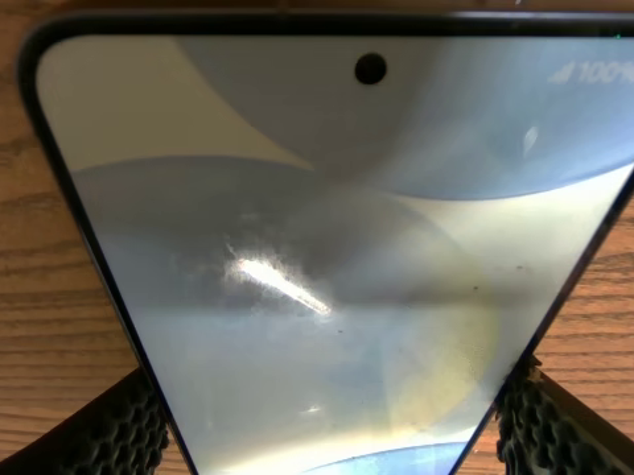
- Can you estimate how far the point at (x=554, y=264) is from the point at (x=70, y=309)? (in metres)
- 0.120 metres
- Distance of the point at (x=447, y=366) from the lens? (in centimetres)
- 8.6 centimetres
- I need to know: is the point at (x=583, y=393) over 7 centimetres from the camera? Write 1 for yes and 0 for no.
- 1
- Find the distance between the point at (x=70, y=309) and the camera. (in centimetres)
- 12.0 centimetres
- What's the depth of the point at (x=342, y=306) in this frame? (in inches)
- 3.0 inches
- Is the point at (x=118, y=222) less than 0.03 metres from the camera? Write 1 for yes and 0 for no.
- 0
